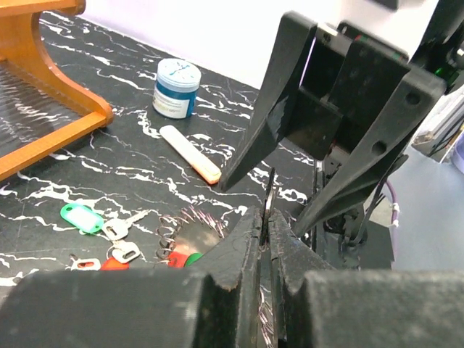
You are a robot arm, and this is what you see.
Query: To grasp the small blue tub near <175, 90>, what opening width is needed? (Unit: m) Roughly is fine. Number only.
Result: 0.06
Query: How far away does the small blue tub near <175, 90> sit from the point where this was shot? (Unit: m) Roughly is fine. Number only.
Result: 0.46
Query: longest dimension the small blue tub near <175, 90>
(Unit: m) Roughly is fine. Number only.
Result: 0.09
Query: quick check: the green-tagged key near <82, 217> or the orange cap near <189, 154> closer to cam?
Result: green-tagged key
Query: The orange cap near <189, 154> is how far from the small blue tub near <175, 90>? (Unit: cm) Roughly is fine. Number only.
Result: 10
